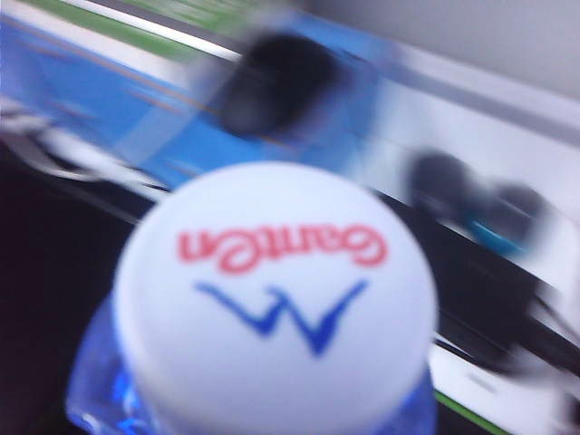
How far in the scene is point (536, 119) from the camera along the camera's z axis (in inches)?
14.74

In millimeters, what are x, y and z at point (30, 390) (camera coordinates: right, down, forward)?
(-169, 111, 263)

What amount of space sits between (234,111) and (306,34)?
0.128 metres

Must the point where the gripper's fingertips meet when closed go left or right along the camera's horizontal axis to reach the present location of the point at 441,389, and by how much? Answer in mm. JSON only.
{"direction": "right", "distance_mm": 111}

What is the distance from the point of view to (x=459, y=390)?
0.290m

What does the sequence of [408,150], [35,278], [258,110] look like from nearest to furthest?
1. [258,110]
2. [35,278]
3. [408,150]

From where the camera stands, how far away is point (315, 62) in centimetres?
30.8

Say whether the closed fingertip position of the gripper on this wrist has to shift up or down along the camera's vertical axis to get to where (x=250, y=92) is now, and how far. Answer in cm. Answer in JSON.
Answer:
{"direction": "up", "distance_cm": 12.2}

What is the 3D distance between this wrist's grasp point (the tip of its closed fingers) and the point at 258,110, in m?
0.219

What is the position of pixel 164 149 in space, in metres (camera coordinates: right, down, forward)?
(-0.115, -0.058, 0.364)

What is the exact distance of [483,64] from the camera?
38.9cm

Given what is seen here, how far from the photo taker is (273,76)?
286 mm

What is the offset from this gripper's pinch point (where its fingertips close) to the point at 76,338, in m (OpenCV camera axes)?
(-0.141, 0.047, 0.189)

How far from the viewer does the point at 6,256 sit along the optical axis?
1.058 feet

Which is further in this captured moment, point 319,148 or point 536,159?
point 536,159

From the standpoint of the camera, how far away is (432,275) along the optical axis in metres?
0.319

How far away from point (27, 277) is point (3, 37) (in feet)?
0.838

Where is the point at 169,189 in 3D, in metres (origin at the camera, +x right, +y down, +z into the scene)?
(-0.120, -0.025, 0.393)

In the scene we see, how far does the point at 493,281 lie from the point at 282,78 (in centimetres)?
21.9

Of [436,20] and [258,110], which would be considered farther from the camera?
[436,20]

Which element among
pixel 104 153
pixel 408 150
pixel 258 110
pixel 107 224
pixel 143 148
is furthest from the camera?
pixel 408 150

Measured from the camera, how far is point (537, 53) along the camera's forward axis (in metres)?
0.360

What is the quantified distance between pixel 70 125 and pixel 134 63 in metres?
0.149

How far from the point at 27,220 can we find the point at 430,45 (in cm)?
39.8

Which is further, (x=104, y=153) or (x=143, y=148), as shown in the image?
(x=104, y=153)

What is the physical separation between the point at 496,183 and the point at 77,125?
16.92 inches

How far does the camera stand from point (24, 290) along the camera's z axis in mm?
304
